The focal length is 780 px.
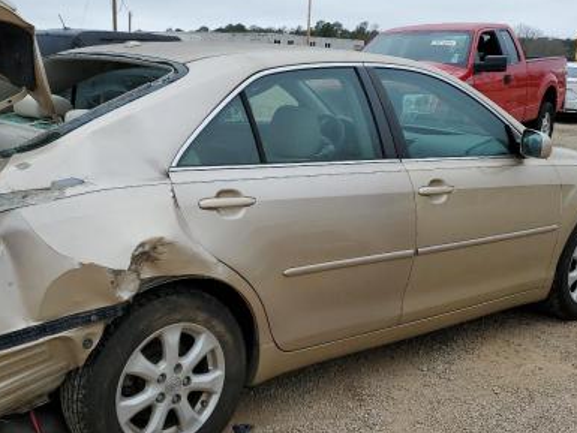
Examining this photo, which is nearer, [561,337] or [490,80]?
[561,337]

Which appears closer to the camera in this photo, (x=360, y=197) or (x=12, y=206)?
(x=12, y=206)

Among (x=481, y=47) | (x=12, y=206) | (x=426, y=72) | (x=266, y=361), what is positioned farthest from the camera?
(x=481, y=47)

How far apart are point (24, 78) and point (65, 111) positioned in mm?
533

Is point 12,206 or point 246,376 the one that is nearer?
point 12,206

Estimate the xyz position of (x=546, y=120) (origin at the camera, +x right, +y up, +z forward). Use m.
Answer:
(4.22, 1.57, 13.09)

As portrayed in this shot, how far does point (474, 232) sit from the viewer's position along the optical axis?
3.83 m

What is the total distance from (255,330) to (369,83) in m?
1.31

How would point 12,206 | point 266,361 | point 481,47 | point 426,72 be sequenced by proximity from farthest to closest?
point 481,47
point 426,72
point 266,361
point 12,206

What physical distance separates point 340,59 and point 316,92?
0.28 m

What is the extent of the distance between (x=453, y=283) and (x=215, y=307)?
1.41 metres

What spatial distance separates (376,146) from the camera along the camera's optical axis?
354cm

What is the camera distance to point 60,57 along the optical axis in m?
3.71

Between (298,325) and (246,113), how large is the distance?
89cm

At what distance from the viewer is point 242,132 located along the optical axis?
10.2ft

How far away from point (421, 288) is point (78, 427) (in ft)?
5.72

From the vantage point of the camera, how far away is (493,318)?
15.6 ft

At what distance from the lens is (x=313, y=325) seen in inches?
129

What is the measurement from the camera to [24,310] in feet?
7.89

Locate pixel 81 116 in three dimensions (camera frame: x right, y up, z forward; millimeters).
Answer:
(-751, 365, 2817)

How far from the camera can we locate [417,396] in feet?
12.1

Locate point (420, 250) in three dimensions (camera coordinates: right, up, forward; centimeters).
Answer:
(60, -16, 358)

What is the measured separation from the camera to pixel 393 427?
11.1 ft
